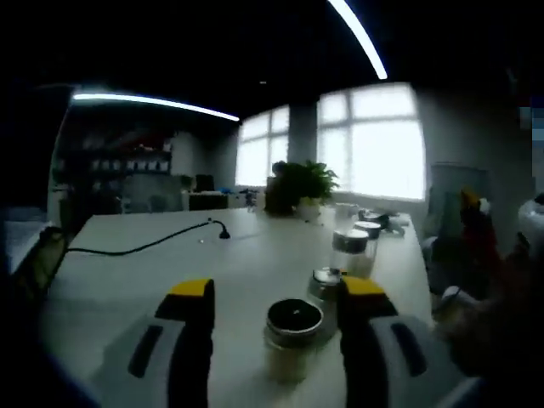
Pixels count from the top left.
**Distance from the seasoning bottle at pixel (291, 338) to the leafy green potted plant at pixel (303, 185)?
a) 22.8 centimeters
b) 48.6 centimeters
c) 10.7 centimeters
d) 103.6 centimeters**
d)

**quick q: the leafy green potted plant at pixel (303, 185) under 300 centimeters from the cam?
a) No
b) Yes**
b)

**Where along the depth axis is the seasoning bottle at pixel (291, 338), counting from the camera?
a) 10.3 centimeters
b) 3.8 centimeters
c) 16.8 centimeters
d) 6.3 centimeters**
a)

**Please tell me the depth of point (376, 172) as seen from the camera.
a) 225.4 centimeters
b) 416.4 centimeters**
a)

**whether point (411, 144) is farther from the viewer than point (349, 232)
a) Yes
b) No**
a)

